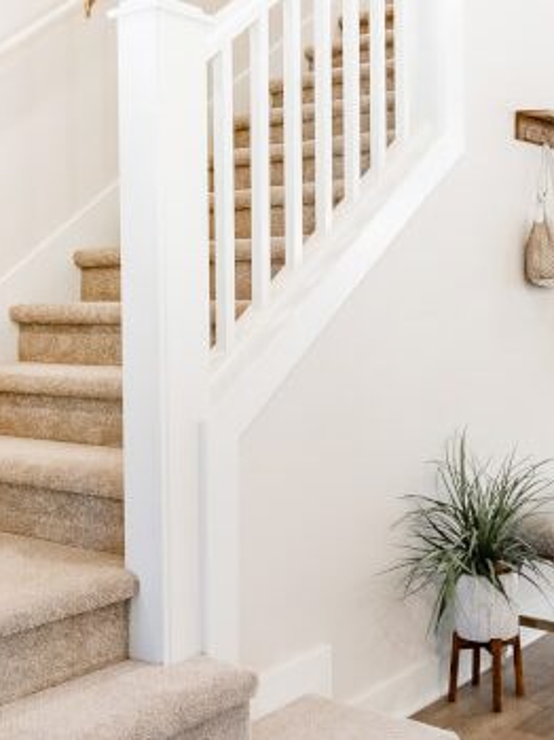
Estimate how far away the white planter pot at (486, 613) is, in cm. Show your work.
Opposite edges: (452, 614), (520, 614)
Real size ≈ 17.3 cm
Apparent size = 520 - 452 = 68 px
Focal length ≈ 1140 px
Depth = focal length · real size / apparent size = 1140 · 17.3 / 68 = 290.0 cm
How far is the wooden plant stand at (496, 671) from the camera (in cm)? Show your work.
Opposite edges: (448, 673), (524, 673)
Real size ≈ 19.7 cm
Apparent size = 524 - 448 = 76 px
Depth = focal length · real size / apparent size = 1140 · 19.7 / 76 = 295.5 cm
